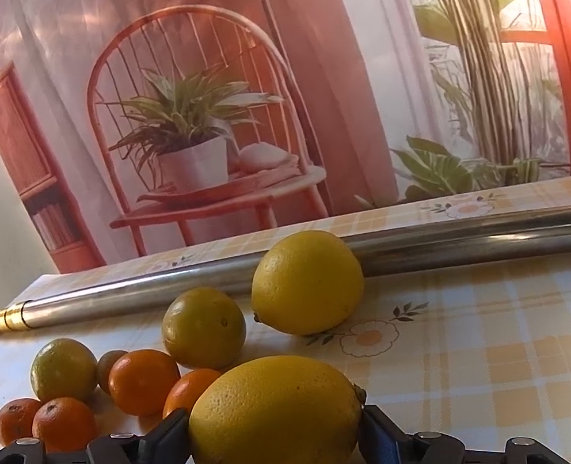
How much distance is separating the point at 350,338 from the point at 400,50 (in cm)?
49.5

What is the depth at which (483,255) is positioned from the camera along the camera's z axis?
0.776ft

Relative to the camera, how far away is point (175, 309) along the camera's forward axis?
22.8 centimetres

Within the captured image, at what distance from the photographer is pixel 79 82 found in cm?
73.7

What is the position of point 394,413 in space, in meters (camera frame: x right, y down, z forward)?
(0.047, 0.075, 0.167)

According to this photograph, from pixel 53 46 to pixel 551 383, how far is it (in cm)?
91.5

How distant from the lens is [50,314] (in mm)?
369

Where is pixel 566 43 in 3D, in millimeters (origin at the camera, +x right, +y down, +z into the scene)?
(391, -291, 476)

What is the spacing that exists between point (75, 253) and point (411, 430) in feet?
3.161

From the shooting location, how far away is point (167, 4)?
24.69 inches

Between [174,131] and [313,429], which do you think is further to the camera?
[174,131]

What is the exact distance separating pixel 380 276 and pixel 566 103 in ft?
1.572

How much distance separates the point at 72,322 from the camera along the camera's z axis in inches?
14.29

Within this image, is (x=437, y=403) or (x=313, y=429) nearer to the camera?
(x=313, y=429)

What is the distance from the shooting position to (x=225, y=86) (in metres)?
0.678

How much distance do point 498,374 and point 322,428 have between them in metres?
0.098

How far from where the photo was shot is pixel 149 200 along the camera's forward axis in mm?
826

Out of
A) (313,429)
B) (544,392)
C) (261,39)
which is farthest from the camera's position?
(261,39)

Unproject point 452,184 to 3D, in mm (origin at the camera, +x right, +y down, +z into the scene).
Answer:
(259, -82, 638)

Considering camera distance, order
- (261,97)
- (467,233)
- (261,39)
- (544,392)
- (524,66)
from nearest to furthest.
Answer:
(544,392) → (467,233) → (524,66) → (261,39) → (261,97)

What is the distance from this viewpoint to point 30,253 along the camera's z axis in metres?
1.182

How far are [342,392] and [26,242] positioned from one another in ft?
4.359
